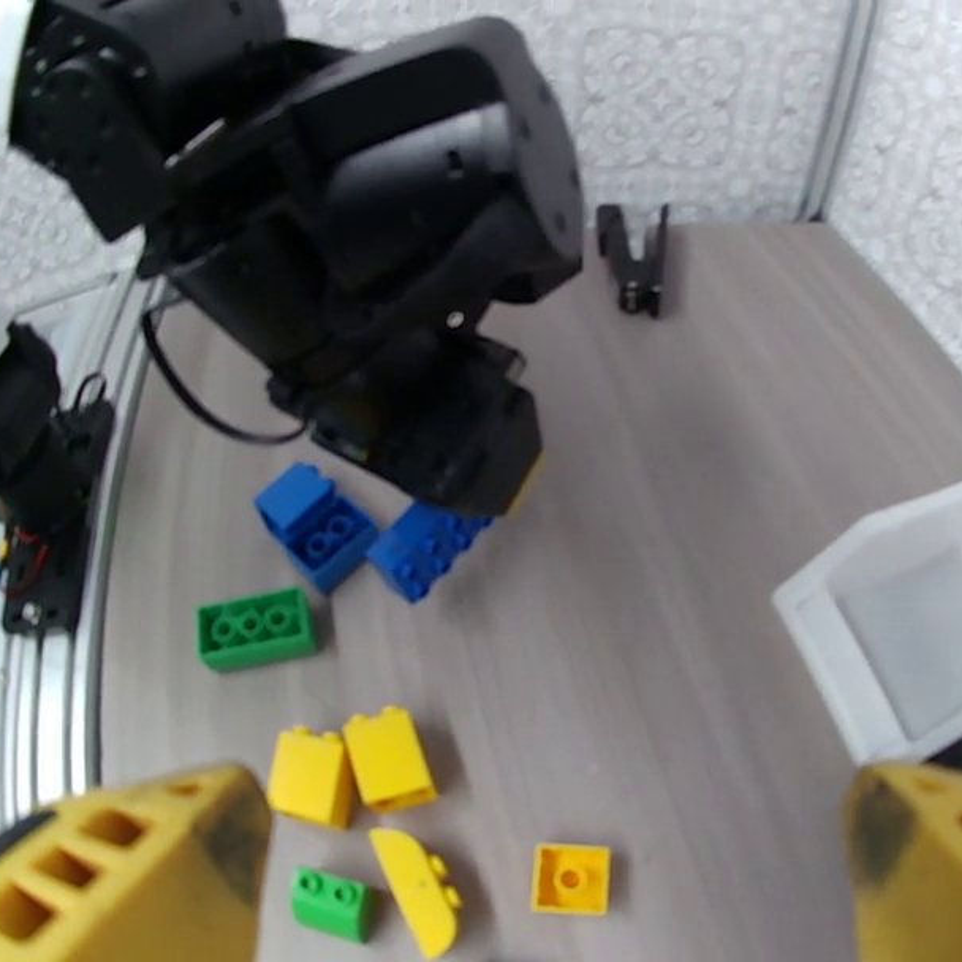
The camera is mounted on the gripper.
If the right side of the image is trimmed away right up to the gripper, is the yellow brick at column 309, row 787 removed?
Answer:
No.
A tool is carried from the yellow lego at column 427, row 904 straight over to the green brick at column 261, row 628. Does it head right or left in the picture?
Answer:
Left.
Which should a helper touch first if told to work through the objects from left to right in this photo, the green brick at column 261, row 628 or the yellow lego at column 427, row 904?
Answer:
The green brick.
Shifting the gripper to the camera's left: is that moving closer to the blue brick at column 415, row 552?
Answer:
Yes.
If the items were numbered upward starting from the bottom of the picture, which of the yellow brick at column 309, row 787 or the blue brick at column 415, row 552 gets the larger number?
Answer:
The blue brick.
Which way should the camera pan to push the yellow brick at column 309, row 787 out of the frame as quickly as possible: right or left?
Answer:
Right.
